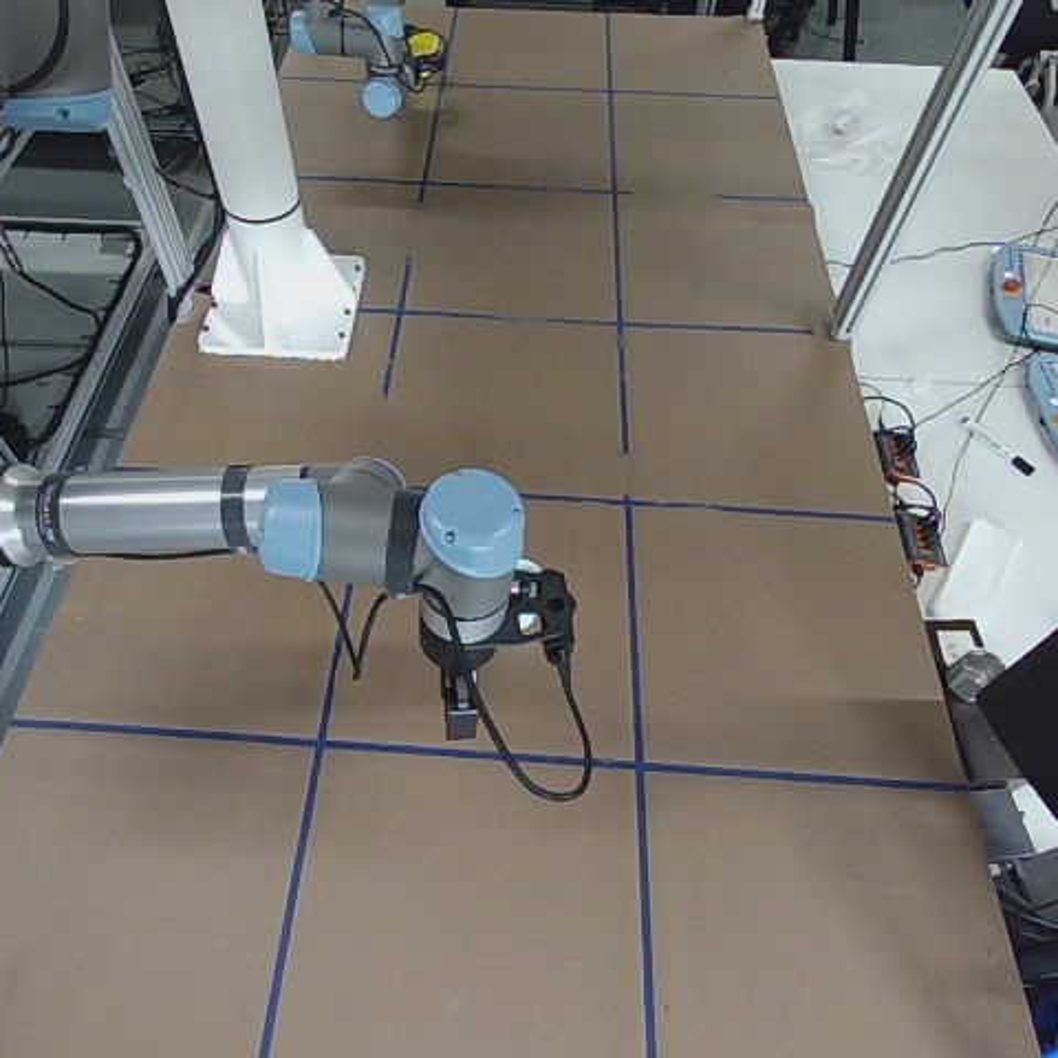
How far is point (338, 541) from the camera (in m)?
0.587
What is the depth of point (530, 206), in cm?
168.0
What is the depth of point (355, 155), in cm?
177.6
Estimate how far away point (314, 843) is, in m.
0.957
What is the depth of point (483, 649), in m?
0.699
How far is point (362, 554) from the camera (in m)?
0.589
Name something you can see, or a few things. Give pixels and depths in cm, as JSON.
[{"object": "clear plastic bag", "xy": [847, 137], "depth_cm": 195.2}, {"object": "aluminium frame post", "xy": [981, 40], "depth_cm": 101.7}]
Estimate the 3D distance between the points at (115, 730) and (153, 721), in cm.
4.6
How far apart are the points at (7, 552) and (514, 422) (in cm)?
80.1
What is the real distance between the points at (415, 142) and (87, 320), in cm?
128.1
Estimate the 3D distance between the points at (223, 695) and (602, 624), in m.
0.513
